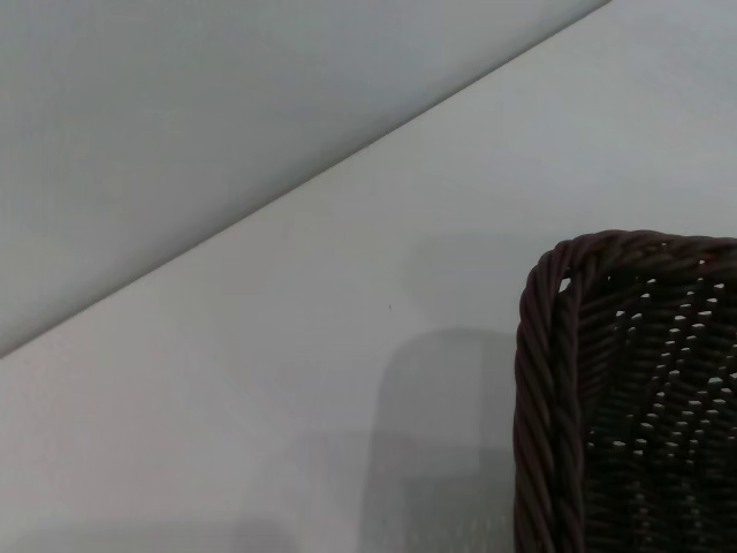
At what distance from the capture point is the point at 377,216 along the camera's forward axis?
0.363 metres

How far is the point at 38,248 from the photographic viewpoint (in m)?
0.287

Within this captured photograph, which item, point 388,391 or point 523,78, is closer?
point 388,391

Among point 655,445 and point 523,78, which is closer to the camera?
point 655,445

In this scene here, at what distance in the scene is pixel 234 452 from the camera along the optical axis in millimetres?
288

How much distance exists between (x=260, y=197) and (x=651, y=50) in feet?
0.892

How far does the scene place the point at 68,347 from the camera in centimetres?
30.8

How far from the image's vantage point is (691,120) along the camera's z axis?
1.356ft

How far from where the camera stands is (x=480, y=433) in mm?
298

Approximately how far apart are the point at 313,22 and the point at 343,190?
93 mm

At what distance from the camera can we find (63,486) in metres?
0.276

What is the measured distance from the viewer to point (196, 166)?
1.038 ft

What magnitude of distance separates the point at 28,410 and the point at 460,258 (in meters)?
0.205

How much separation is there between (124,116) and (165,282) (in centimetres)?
8.6

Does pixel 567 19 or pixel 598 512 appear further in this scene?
pixel 567 19

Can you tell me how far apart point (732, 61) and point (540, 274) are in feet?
1.073

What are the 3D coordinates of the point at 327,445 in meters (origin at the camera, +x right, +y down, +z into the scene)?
(-0.014, 0.069, 0.293)

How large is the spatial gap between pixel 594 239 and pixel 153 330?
195mm

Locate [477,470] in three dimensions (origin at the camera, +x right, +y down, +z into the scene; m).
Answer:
(0.048, 0.078, 0.289)

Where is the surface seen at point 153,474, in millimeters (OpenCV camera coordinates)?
(-82, 77, 281)

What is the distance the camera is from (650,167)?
0.389 meters
